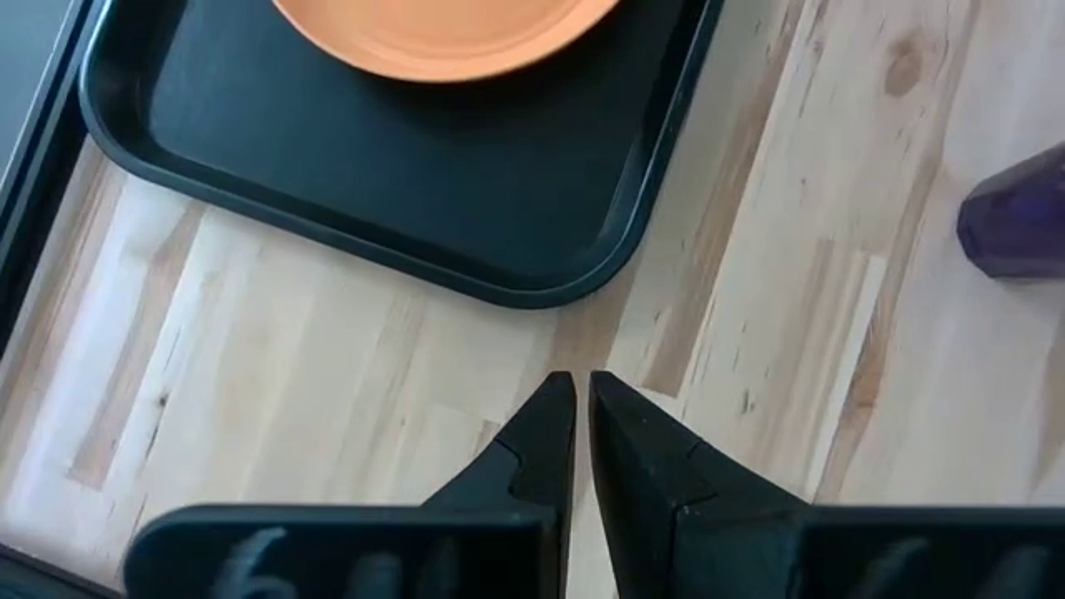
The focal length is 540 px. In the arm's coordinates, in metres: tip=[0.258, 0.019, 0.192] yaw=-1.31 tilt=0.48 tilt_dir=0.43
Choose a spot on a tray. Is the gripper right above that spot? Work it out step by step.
Tray: at (498, 233)
Where the gripper would land: (587, 379)
Offset right in the picture ≈ -0.052 m
Offset up in the picture ≈ 0.086 m
Picture right, in the arm's axes = (cos(yaw), sin(yaw)) = (cos(-1.31), sin(-1.31)) = (0.258, -0.966)
Picture up, in the arm's axes = (-sin(yaw), cos(yaw)) = (0.966, 0.258)
Move = offset right * picture right + offset up * picture up = -0.052 * (0.258, -0.966) + 0.086 * (0.966, 0.258) = (0.070, 0.072) m
Target = tip + move = (0.258, 0.019) + (0.070, 0.072) = (0.328, 0.091) m
Distance to move = sqrt(0.070^2 + 0.072^2) = 0.100 m
Lined up (within 0.02 m)? 0.100 >= 0.02, so no
